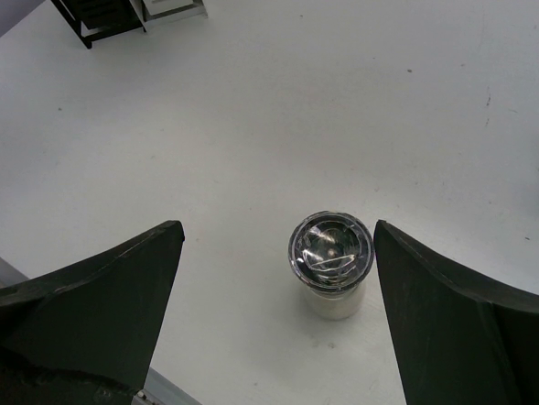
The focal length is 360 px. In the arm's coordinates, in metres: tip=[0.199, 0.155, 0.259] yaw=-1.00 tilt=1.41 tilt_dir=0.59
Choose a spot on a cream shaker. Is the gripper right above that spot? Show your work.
Cream shaker: pixel (331, 260)
Going straight down, the gripper lands at: (316, 328)
Error right in the image ≈ 0.020 m
Error up in the image ≈ 0.026 m
Image right, in the arm's axes = (cos(yaw), sin(yaw)) = (cos(-1.00), sin(-1.00)) = (0.540, -0.841)
Image up, in the arm's axes = (-sin(yaw), cos(yaw)) = (0.841, 0.540)
Move = error right × image right + error up × image up = 0.020 × (0.540, -0.841) + 0.026 × (0.841, 0.540) = (0.033, -0.003) m
Target = tip + move = (0.199, 0.155) + (0.033, -0.003) = (0.232, 0.152) m
Length of the move = √(0.033² + (-0.003)²) = 0.033 m
Lined up (within 0.02 m)? 0.033 ≥ 0.02, so no
